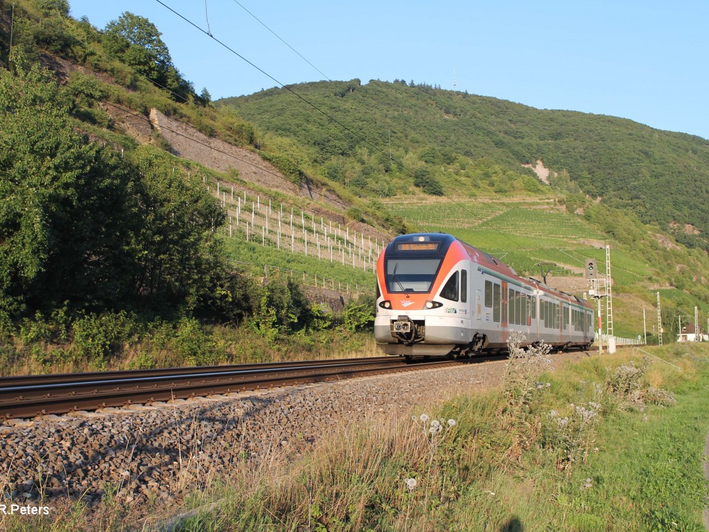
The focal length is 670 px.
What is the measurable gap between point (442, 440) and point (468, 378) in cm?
656

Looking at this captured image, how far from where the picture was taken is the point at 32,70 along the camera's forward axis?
67.9 feet

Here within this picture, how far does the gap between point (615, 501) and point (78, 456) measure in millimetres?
6990

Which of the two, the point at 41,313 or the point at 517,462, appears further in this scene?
the point at 41,313

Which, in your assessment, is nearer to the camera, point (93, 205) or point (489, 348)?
point (93, 205)

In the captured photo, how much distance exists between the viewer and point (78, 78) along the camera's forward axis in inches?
2047

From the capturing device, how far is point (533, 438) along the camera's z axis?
10717mm

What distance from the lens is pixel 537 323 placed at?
27923 millimetres

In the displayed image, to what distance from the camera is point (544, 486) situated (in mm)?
9439

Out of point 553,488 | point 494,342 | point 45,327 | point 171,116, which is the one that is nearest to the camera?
point 553,488

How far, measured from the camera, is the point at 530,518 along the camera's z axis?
7.86m

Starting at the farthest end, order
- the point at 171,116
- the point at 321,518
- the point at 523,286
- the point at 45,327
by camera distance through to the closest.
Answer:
the point at 171,116 > the point at 523,286 > the point at 45,327 > the point at 321,518

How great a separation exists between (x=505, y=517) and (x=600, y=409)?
8.81 m

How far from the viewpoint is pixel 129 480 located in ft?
20.7

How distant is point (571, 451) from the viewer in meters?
10.7

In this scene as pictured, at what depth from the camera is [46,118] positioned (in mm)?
17414

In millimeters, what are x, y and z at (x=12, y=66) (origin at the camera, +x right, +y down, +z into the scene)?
(-22318, -13025, 43921)

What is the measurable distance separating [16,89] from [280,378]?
12759 millimetres

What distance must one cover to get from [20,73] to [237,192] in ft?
107

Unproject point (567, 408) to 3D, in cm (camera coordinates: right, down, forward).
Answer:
(420, 280, 1309)

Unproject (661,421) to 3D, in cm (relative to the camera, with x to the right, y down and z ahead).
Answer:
(810, 410, 1753)

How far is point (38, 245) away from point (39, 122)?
3.58 m

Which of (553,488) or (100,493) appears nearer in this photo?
(100,493)
